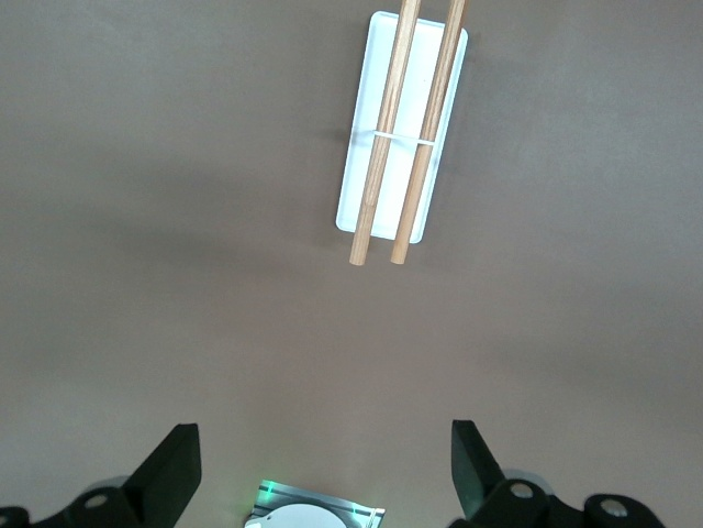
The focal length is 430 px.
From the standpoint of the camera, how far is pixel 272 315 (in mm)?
560

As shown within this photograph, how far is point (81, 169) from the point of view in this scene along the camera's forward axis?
51.1 centimetres

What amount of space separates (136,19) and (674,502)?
37.57 inches

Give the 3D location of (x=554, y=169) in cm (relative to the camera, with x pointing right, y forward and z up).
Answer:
(23.3, 49.4, 11.5)

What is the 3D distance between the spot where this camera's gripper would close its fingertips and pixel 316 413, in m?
0.462

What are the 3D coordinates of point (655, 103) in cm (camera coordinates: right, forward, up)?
(33.5, 47.0, 18.3)

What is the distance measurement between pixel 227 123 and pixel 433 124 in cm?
24.5

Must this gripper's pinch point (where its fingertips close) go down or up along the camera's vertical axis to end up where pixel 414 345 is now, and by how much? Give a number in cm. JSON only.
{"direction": "down", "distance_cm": 4.0}

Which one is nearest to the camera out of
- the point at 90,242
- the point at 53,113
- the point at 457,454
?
the point at 457,454

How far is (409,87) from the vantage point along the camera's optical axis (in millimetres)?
469

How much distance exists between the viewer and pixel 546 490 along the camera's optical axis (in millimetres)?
626

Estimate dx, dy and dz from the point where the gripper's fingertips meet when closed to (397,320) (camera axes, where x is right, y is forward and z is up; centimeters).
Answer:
(6.5, 39.2, -0.5)

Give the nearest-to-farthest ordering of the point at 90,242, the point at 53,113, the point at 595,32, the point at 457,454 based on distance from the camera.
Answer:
the point at 457,454 → the point at 595,32 → the point at 53,113 → the point at 90,242

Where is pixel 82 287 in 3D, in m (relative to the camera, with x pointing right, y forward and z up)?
(-0.358, 0.556, -0.025)

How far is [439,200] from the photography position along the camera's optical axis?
1.671ft

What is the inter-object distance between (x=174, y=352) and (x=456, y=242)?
15.90 inches

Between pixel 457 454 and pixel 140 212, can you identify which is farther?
pixel 140 212

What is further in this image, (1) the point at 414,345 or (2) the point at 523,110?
(1) the point at 414,345

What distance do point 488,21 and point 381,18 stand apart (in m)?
0.114

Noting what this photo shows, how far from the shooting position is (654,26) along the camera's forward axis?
1.473 feet

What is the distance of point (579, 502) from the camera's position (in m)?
0.631

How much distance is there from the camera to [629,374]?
0.567 m

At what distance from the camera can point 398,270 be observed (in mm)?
536

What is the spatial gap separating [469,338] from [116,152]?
0.495 metres

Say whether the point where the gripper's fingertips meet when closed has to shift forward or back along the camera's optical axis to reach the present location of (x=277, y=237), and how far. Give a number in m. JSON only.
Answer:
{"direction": "forward", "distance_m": 0.365}

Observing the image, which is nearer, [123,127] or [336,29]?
[336,29]

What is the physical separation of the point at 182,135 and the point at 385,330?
344 millimetres
